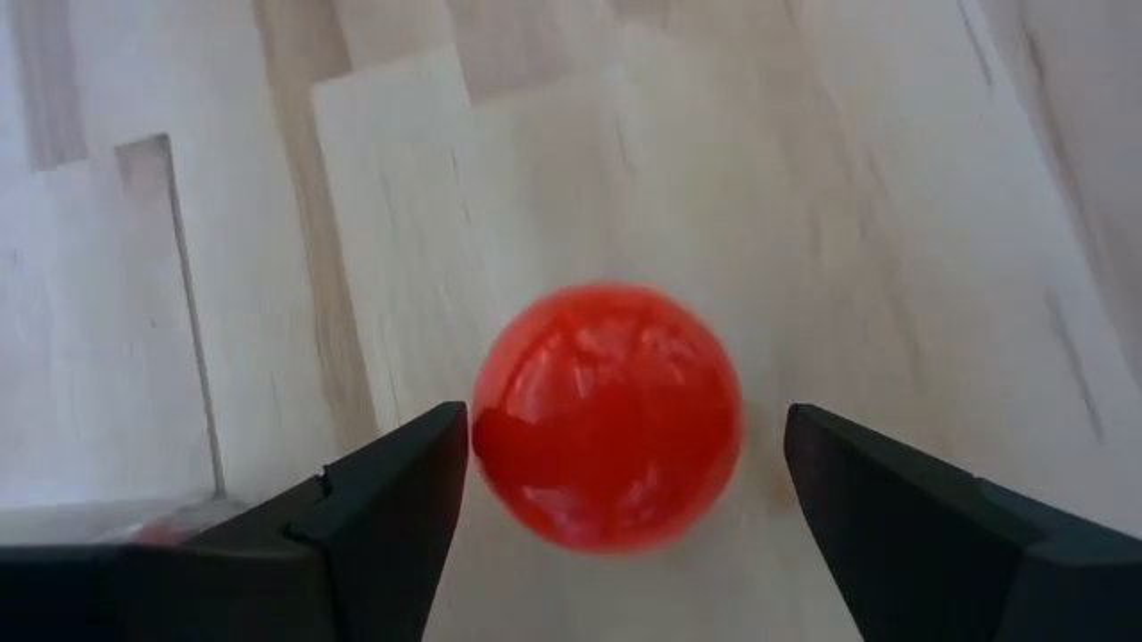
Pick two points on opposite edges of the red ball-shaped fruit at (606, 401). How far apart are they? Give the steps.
True size ≈ 5.0 cm
Edge pixels: (606, 284), (606, 551)
Apparent size = 551 - 284 = 267 px
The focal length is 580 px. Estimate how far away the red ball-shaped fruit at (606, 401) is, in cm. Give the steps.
Distance from the camera = focal length · true size / apparent size = 580 · 5.0 / 267 = 10.9 cm
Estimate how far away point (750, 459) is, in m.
0.135
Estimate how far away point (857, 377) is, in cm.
13.5
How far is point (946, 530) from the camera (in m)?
0.067
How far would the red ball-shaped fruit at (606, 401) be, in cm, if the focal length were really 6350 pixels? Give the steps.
Distance from the camera = focal length · true size / apparent size = 6350 · 5.0 / 267 = 118.9 cm
